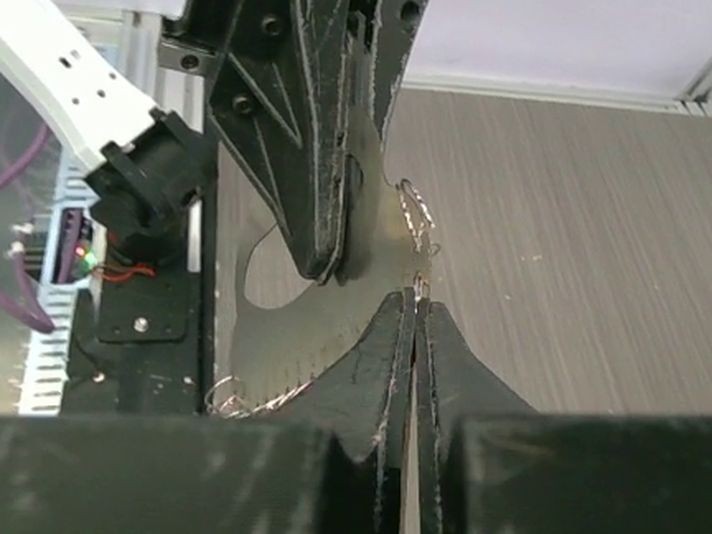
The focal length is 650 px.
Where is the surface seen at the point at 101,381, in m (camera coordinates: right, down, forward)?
(-0.198, 0.089, 0.535)

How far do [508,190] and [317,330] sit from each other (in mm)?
567

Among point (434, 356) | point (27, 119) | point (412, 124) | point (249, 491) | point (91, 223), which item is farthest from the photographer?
point (412, 124)

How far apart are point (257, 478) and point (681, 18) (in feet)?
3.167

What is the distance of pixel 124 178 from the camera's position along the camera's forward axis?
0.473m

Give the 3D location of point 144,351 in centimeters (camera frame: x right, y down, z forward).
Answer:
(-17.2, 6.9, 55.4)

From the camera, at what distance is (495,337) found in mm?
625

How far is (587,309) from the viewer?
661mm

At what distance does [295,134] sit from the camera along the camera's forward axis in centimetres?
19.3

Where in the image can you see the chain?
(421, 216)

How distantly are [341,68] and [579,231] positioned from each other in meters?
0.591

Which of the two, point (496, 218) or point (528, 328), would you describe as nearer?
point (528, 328)

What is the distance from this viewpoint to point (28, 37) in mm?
447

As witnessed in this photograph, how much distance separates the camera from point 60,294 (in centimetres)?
56.9

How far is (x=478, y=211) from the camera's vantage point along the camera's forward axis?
0.701m

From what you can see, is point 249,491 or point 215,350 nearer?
point 249,491

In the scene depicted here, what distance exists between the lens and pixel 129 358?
1.802 feet

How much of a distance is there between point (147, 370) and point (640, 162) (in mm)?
629
